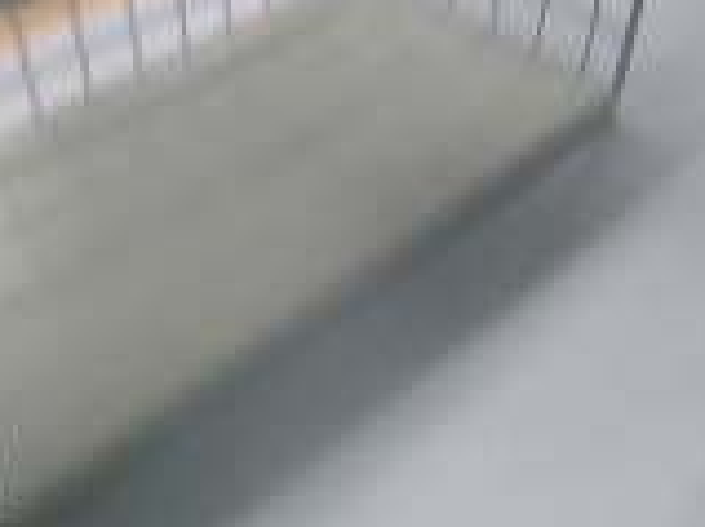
Q1. So how far away from us is the point at <46, 15> in this picture?
(a) 743 mm
(b) 486 mm
A1. b

Q2. For this image, is the point at <392, 449> less than 100 mm away from the camera?
(a) Yes
(b) No
A2. b

Q3. I want to know how far the point at <343, 86> is from the camera.
(a) 778 mm
(b) 422 mm
A3. b

